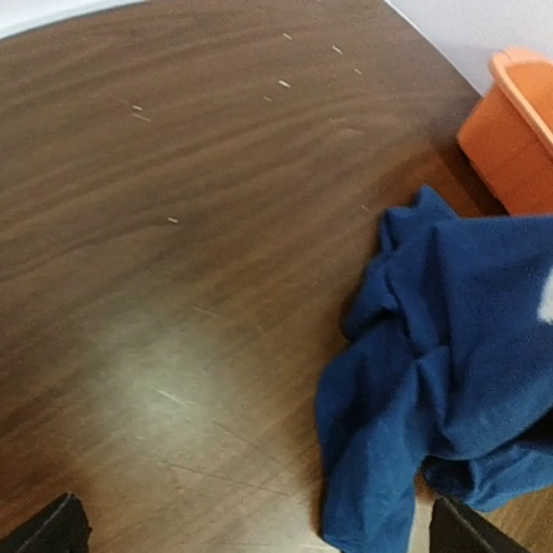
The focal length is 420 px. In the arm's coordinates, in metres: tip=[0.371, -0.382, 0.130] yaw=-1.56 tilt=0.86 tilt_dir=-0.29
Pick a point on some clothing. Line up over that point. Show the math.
Clothing: at (484, 322)
Going straight down, the gripper lands at: (183, 494)
Gap right in the image: about 0.135 m
Gap up in the image: about 0.081 m
Image right, in the arm's axes = (cos(yaw), sin(yaw)) = (cos(-1.56), sin(-1.56)) = (0.011, -1.000)
Image up, in the arm's axes = (-sin(yaw), cos(yaw)) = (1.000, 0.011)
Move = gap right * image right + gap up * image up = 0.135 * (0.011, -1.000) + 0.081 * (1.000, 0.011) = (0.082, -0.134) m
Goal = tip + move = (0.371, -0.382) + (0.082, -0.134) = (0.453, -0.516) m
Distance to move = sqrt(0.082^2 + (-0.134)^2) = 0.157 m
Already lined up (within 0.02 m)? 0.157 >= 0.02, so no
